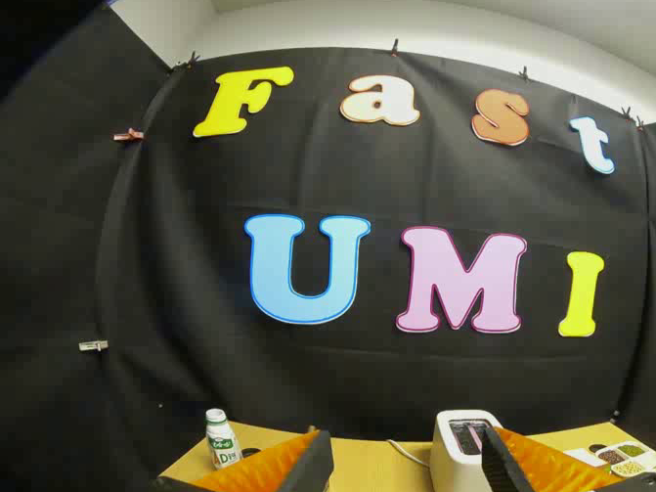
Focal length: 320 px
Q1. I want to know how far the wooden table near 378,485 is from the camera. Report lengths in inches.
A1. 18.7 in

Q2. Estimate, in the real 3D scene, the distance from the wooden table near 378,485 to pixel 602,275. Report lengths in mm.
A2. 967 mm

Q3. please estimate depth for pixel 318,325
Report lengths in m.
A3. 0.822 m

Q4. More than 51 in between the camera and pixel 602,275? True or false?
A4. false

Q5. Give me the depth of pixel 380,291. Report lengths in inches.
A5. 32.2 in

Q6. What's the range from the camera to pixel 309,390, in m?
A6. 0.798 m

